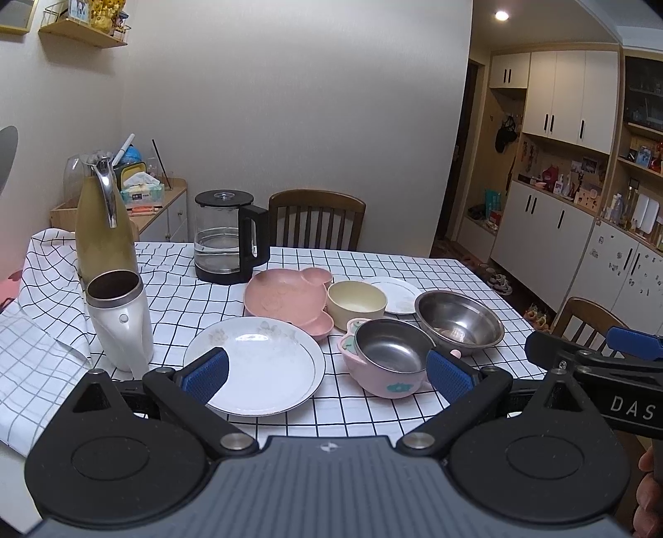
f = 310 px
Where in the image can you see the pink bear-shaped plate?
(x=286, y=298)
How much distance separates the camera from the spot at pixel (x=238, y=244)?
Roughly 61.9 cm.
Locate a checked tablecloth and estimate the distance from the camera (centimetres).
(x=373, y=418), 39.0 cm
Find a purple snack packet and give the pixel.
I don't see a purple snack packet.
